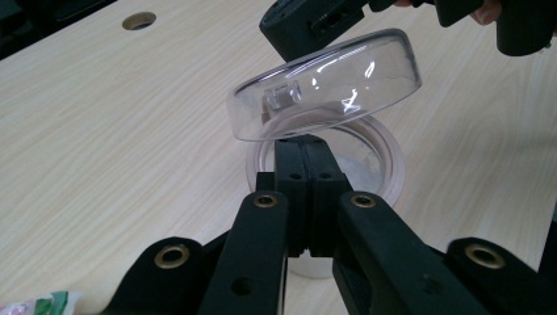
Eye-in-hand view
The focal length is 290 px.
[request] Is the camera closer to the surface at (x=231, y=71) than to the surface at (x=53, y=164)?
[reply] No
[request] What's farther from the viewpoint: the surface at (x=338, y=259) or the surface at (x=524, y=79)?
[reply] surface at (x=524, y=79)
[request] Check whether the distance from the camera to the surface at (x=477, y=83) is below 700 mm.
[reply] Yes
[request] So how far is the surface at (x=231, y=71) from the surface at (x=524, y=79) in mm? Just the number.
[reply] 319
[request] How far back from the lens is the surface at (x=514, y=162) in mm? Just the number.
[reply] 244
